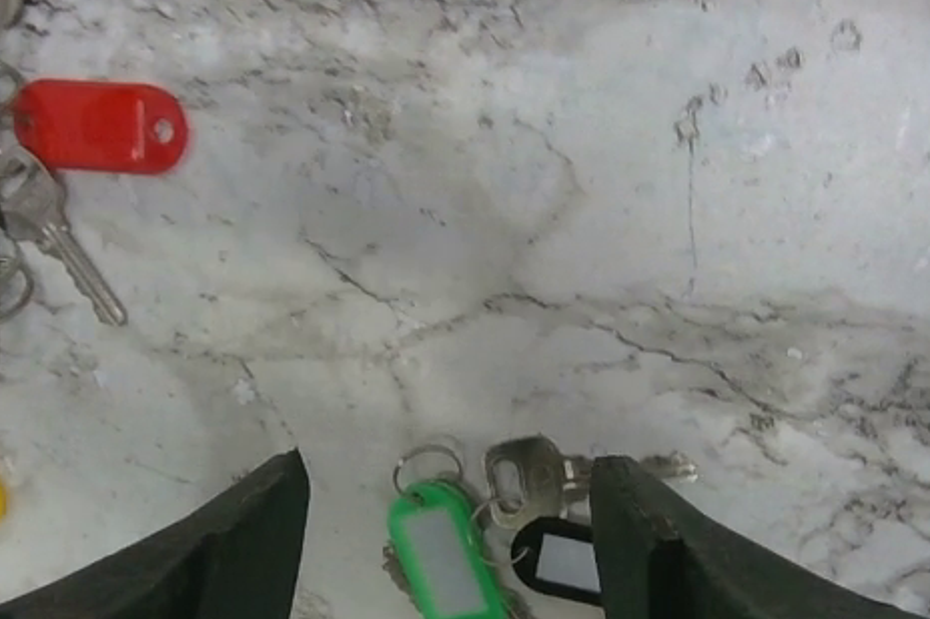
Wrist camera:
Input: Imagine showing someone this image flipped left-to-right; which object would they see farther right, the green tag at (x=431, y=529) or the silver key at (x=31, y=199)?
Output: the silver key
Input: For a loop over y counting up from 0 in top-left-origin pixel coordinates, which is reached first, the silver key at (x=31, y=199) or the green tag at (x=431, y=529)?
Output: the silver key
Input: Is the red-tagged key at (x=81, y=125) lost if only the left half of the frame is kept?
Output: no
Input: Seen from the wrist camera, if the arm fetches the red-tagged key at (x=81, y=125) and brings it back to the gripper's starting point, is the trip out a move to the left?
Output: yes
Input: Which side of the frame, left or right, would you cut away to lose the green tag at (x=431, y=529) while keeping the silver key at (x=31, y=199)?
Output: right
